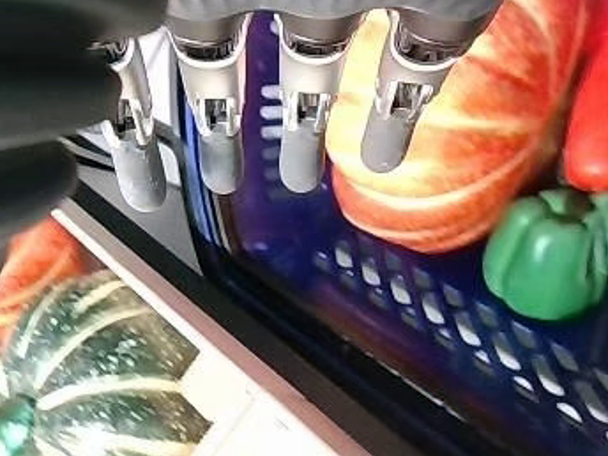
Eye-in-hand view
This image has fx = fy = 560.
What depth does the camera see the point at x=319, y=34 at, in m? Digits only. 0.137
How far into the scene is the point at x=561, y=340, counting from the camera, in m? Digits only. 0.357
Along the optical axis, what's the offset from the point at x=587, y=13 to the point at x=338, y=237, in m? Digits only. 0.086
